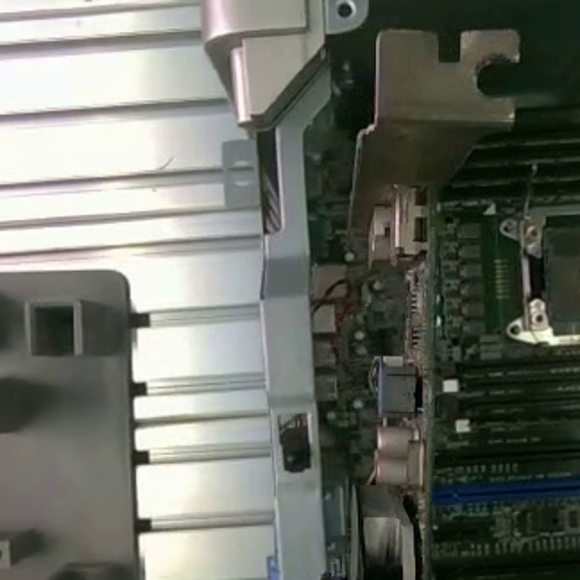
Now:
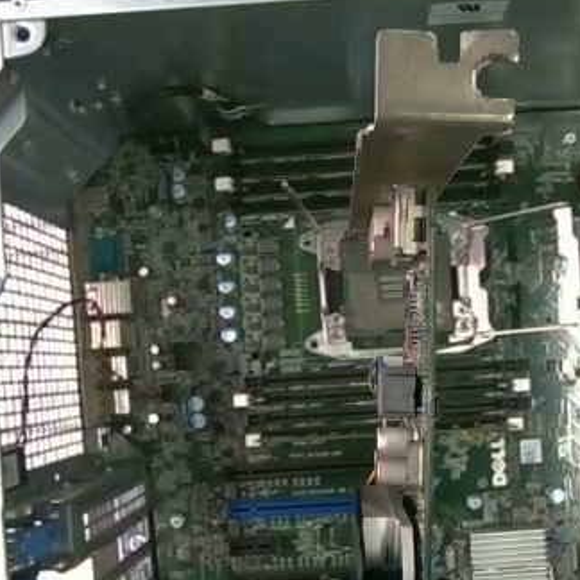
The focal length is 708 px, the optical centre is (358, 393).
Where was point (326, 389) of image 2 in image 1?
[525, 375]
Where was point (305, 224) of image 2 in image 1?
[506, 211]
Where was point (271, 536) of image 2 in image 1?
[471, 522]
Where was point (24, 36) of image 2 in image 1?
[345, 13]
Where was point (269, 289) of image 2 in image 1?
[470, 275]
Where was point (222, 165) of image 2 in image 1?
hidden
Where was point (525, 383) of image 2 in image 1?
out of view
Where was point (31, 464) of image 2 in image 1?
hidden
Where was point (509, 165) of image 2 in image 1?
out of view
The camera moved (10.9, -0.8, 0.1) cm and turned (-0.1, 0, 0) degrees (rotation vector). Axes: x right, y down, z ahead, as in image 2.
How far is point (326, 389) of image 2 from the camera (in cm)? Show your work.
Match in image 1: (525, 375)
Lens distortion: small
With the camera's turn undone = (525, 375) rotated by (0.1, 0, 0) degrees = (525, 374)
Shift in x = 525 - 326 = 199 px
Pixels from centre = 525 - 358 = 167 px
Depth = (focal length · move right - pixels from centre · move ahead) / shift = (708 · 10.9 - 167 · 0.1) / 199 = (7717.2 - 16.7) / 199 = 7700.5 / 199 = 38.7 cm
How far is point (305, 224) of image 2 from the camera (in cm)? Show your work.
Match in image 1: (506, 211)
Lens distortion: small
With the camera's turn undone = (506, 211) rotated by (0.1, 0, 0) degrees = (506, 210)
Shift in x = 506 - 305 = 201 px
Pixels from centre = 506 - 358 = 148 px
Depth = (focal length · move right - pixels from centre · move ahead) / shift = (708 · 10.9 - 148 · 0.1) / 201 = (7717.2 - 14.8) / 201 = 7702.4 / 201 = 38.3 cm
